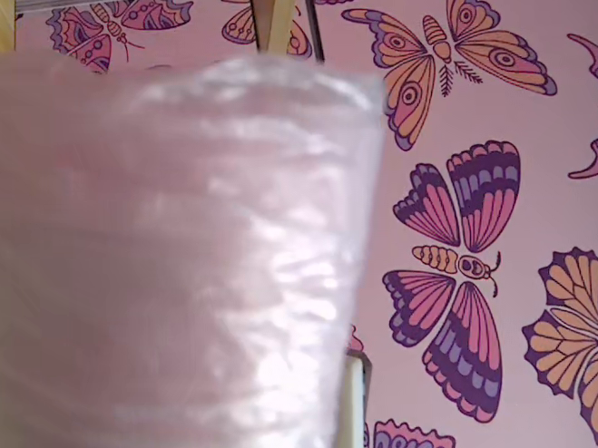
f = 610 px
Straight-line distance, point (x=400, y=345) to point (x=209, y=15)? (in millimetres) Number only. 489
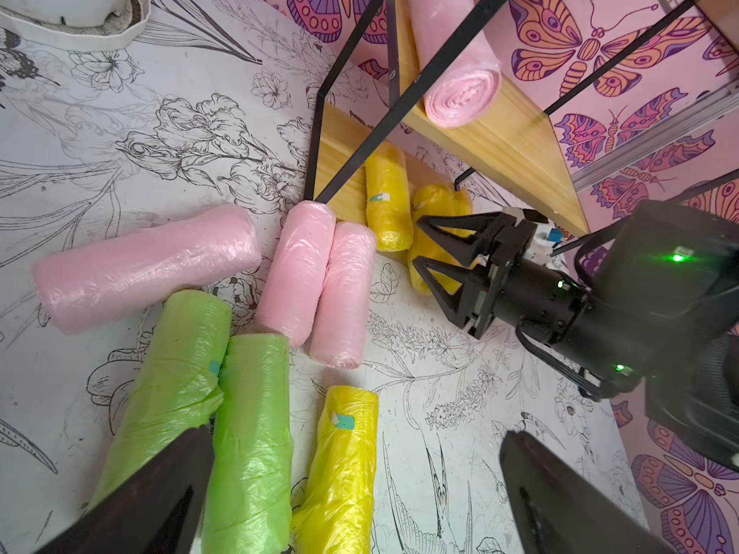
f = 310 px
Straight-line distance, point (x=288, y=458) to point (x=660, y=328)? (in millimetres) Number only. 269
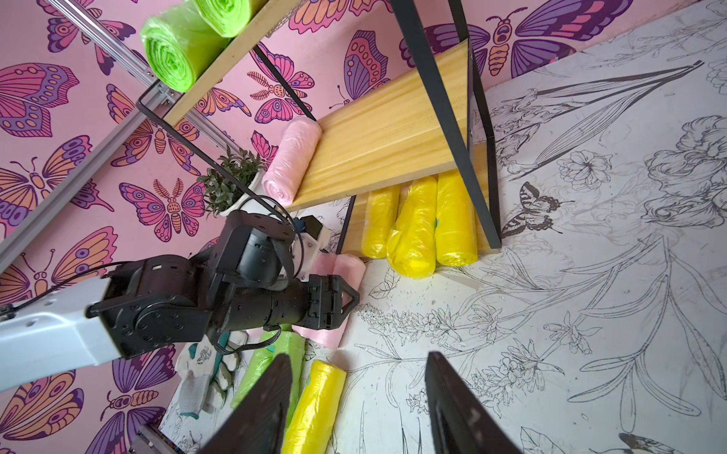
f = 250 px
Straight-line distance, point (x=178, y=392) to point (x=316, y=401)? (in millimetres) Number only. 437
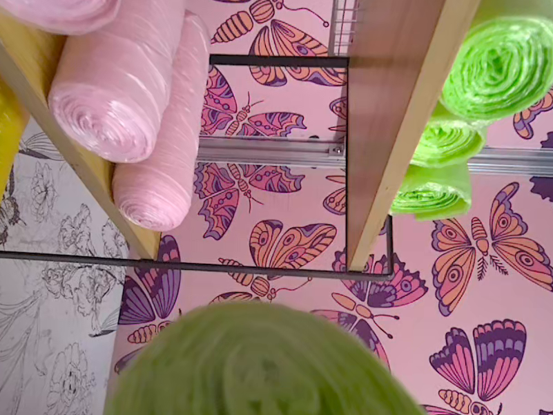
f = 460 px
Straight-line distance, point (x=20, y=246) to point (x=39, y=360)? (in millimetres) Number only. 133
